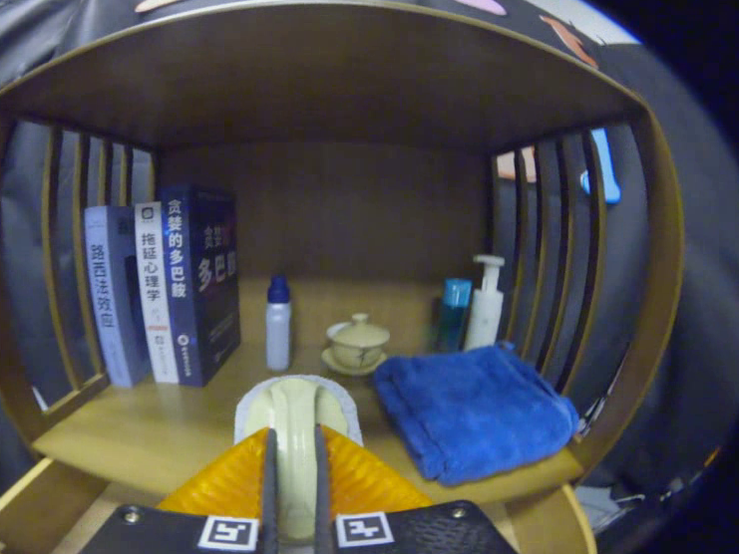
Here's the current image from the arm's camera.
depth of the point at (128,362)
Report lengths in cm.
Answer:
28.9 cm
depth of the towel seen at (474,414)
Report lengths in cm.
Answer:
24.2 cm
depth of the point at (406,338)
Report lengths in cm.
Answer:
52.0 cm
